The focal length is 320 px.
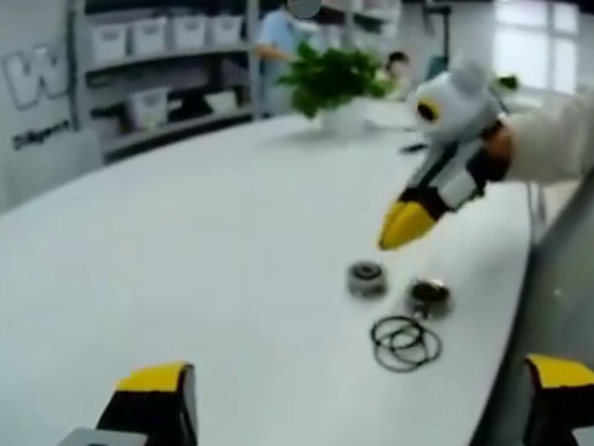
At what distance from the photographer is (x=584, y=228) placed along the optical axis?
24.0 centimetres

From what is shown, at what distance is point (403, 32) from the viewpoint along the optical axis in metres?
4.398

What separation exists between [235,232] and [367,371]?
11.32 inches

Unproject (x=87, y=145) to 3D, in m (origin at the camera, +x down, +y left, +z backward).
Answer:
(-0.288, 0.838, -1.031)

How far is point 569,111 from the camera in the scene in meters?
0.230

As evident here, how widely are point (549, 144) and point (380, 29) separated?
4.626 meters

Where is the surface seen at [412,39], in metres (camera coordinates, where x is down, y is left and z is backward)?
(-3.019, -1.766, -4.340)

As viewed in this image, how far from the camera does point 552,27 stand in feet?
9.571

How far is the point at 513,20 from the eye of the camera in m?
3.312

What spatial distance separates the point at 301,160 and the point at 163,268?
463mm

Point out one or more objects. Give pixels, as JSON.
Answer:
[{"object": "rings", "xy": [401, 341]}]

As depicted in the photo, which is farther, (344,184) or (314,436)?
(344,184)

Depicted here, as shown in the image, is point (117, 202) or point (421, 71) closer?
point (117, 202)

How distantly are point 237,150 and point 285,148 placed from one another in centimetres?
14.9

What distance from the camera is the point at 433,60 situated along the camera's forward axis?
1.860m

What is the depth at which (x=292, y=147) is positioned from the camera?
0.897 metres

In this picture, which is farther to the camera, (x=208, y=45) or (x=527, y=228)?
(x=208, y=45)

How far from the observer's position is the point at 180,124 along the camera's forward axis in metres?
2.200
